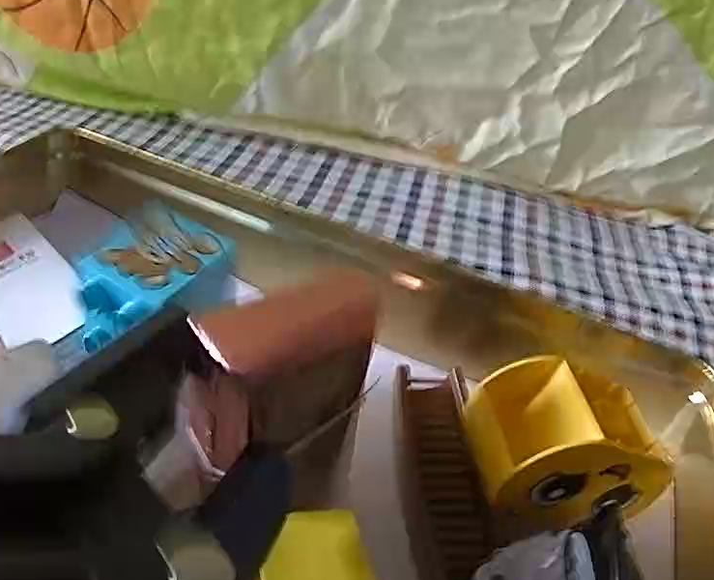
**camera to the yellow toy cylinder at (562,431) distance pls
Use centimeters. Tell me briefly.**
14.4 cm from the camera.

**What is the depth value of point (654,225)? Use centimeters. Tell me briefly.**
Estimated at 36.1 cm.

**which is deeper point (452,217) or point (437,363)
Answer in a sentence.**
Point (452,217) is the more distant one.

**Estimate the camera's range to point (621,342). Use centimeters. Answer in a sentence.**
That's 18.8 cm.

